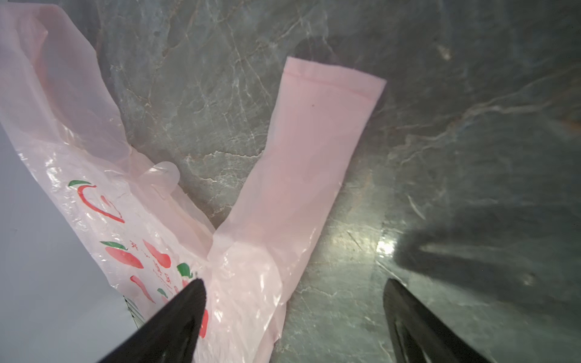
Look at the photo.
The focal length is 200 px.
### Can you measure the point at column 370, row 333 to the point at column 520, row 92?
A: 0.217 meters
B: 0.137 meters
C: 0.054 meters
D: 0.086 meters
B

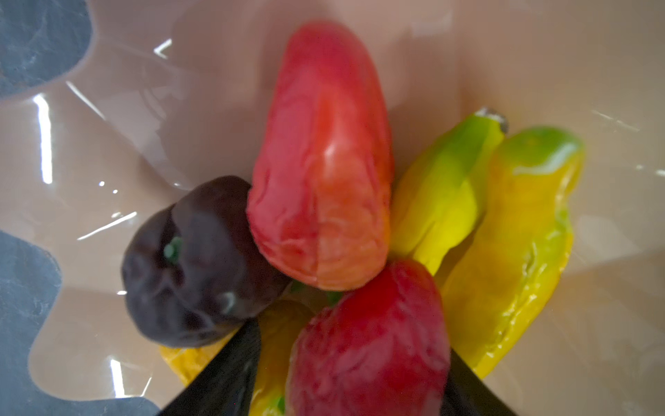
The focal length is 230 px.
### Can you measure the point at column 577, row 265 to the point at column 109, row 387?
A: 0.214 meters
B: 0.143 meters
A

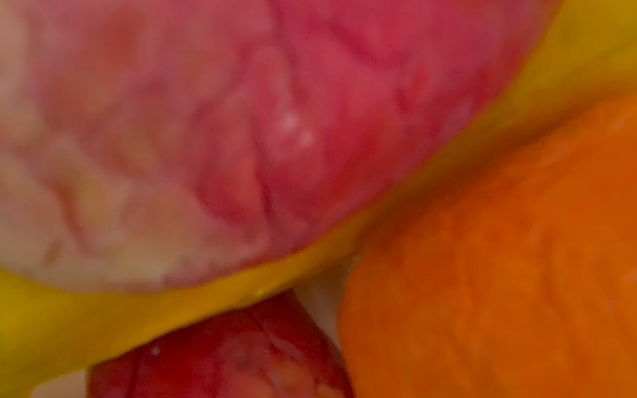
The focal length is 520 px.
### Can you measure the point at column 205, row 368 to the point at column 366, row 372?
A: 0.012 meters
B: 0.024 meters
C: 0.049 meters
B

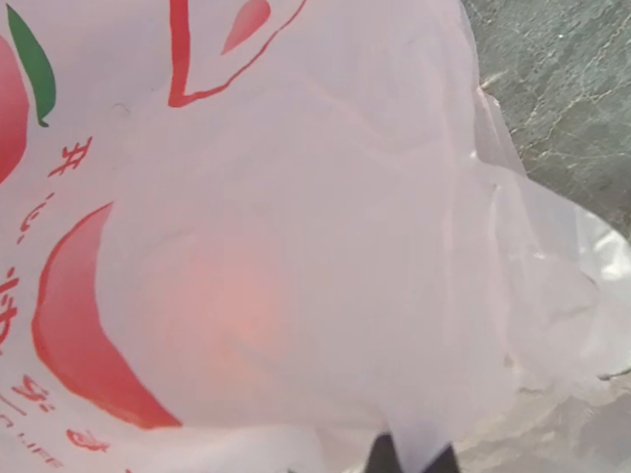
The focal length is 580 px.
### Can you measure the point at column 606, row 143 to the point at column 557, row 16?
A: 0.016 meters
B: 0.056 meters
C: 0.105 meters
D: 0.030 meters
B

